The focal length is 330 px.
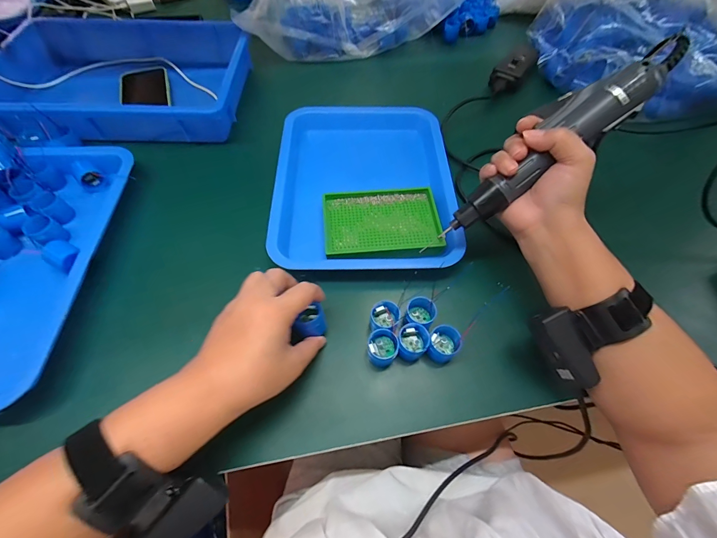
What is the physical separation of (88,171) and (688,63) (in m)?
0.858

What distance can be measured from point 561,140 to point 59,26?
31.73 inches

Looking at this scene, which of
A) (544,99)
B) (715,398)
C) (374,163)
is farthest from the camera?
(544,99)

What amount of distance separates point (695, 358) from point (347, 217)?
0.341 m

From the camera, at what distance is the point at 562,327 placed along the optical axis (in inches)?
10.66

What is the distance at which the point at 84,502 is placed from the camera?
0.591 feet

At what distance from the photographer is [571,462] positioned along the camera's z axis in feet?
2.867

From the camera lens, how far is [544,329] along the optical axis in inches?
10.69

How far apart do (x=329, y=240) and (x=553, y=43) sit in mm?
581

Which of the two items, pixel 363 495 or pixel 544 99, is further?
pixel 544 99

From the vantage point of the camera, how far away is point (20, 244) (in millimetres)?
385

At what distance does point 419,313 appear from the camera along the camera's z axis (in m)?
0.341

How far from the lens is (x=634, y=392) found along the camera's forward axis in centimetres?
27.0

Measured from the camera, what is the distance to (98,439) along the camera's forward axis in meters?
0.199

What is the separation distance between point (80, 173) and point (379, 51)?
53.9 cm

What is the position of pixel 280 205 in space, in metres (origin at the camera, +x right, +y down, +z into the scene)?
(-0.094, -0.076, 0.394)

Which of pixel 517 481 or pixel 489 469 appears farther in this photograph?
pixel 489 469

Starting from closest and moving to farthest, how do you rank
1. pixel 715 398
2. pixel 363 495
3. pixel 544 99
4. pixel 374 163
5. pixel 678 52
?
pixel 715 398 < pixel 678 52 < pixel 363 495 < pixel 374 163 < pixel 544 99

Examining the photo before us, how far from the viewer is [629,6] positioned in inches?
20.15

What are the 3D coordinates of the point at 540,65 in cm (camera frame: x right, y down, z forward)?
(33.6, -37.6, 60.0)

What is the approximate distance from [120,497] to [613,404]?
371 millimetres

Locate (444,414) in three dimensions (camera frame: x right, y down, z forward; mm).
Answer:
(81, 136, 305)

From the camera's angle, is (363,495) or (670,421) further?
(363,495)
